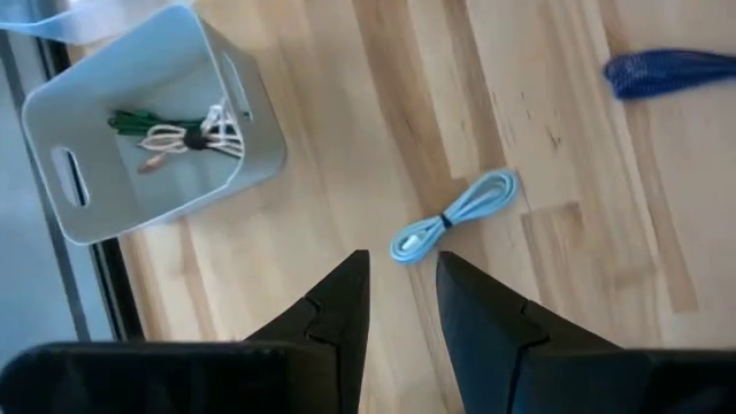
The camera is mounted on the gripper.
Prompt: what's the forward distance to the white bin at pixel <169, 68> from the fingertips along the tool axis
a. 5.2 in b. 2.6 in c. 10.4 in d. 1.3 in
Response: c

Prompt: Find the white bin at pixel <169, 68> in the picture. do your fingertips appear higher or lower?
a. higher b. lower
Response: b

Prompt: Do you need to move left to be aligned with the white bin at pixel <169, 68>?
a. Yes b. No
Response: a

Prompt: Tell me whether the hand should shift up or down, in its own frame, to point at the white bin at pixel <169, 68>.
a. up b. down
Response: a

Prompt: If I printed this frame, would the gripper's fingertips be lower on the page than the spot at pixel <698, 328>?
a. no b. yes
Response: a

